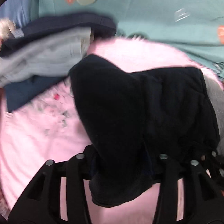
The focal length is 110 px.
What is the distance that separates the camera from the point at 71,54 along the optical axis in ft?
0.520

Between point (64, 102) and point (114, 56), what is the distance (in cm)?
18.0

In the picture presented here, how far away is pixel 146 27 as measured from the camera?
0.243m

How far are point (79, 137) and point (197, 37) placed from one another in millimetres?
484

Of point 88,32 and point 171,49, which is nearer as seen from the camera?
point 88,32

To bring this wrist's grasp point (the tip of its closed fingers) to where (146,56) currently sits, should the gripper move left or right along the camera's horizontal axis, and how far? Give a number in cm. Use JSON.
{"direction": "right", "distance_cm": 8.9}

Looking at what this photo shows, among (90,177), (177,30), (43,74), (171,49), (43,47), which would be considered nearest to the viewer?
(90,177)

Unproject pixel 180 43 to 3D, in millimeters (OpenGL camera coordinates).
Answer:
(239, 247, -261)

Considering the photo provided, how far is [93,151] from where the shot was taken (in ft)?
0.301

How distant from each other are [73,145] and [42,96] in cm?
13.7

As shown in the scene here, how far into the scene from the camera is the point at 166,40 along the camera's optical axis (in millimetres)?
258

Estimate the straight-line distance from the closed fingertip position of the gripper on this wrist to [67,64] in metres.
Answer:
0.153

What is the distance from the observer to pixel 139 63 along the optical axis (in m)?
0.271

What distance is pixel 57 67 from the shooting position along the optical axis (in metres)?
0.161

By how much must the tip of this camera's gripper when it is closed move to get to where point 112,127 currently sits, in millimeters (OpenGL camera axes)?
(-11, 18, 35)

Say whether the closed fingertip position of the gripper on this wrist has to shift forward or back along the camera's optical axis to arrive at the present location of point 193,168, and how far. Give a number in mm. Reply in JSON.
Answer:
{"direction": "back", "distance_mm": 80}

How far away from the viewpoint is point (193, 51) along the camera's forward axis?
0.274 metres

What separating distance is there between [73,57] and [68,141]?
162mm

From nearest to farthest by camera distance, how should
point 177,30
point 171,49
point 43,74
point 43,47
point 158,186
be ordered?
1. point 43,47
2. point 43,74
3. point 158,186
4. point 177,30
5. point 171,49

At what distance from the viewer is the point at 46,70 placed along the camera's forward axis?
15.7cm

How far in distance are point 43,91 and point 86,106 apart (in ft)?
0.624

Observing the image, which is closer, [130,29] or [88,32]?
[88,32]

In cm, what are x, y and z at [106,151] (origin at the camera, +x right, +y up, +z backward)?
(-0.6, -3.5, -9.1)

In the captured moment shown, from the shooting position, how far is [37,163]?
17.0 cm

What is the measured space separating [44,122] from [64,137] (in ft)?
0.191

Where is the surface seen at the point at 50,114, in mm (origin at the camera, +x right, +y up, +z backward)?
(-137, -5, -206)
